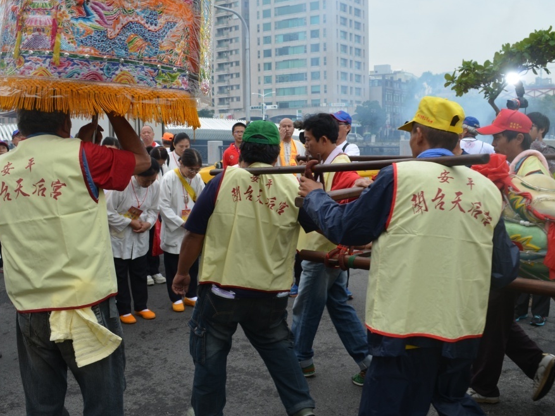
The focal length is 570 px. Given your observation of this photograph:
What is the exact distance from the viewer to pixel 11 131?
105 feet

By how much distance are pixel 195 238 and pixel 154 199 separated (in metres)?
3.02

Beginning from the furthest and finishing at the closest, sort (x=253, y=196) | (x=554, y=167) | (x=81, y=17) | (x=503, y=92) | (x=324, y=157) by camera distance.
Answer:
(x=503, y=92) > (x=554, y=167) > (x=324, y=157) > (x=253, y=196) > (x=81, y=17)

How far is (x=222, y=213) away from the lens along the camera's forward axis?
339 centimetres

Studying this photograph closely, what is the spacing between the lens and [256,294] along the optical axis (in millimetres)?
3381

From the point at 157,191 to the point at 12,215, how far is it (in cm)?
377

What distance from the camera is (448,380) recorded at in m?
2.70

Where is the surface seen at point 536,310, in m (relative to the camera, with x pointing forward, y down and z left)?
(5.68, 1.02, -2.57)

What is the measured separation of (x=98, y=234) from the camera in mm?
2663

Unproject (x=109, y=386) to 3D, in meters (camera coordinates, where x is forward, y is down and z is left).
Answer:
(2.65, 0.82, 0.77)

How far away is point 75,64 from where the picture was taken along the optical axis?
245 cm

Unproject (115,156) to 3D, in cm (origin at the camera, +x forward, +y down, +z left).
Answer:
(266, -24, 75)

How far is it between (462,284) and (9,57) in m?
2.24

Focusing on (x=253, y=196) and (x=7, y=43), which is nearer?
(x=7, y=43)

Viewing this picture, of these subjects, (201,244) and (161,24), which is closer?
(161,24)

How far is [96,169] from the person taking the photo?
263cm

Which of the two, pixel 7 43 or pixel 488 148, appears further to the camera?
pixel 488 148

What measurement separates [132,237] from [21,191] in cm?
347

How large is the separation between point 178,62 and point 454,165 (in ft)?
4.37

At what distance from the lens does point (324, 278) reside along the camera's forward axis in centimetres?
425

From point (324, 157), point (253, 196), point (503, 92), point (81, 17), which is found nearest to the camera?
point (81, 17)

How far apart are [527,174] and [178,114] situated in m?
2.57

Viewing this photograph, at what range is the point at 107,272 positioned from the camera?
106 inches
